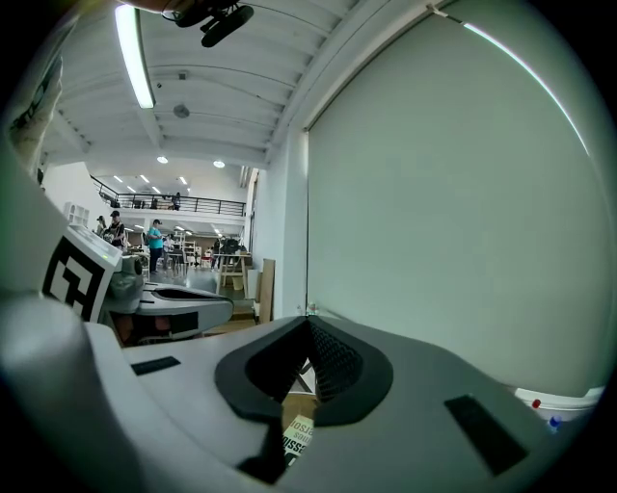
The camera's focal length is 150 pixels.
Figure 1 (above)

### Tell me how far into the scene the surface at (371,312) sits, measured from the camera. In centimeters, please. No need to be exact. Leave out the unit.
67

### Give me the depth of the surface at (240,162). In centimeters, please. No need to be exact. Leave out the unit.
220

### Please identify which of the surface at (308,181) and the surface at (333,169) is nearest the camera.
surface at (333,169)

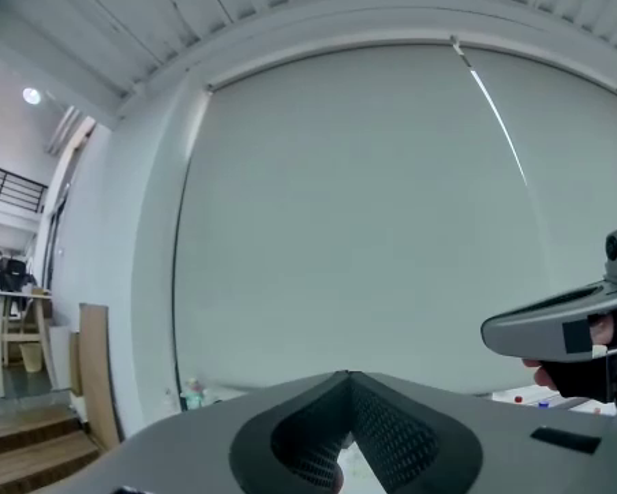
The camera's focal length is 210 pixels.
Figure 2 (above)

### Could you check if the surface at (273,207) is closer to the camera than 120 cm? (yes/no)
Yes.

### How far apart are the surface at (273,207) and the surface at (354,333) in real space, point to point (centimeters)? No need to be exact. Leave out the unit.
62

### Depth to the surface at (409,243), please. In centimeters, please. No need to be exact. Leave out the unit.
66

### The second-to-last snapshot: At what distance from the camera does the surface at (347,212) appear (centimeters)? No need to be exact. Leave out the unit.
90

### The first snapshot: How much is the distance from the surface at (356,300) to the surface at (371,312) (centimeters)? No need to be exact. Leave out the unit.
12

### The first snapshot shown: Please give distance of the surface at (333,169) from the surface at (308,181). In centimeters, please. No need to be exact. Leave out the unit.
47

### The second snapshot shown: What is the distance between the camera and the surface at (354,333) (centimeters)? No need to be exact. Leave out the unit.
66

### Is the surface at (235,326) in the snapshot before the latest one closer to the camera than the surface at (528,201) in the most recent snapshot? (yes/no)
No.

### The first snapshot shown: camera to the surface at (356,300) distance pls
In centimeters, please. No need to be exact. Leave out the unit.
77

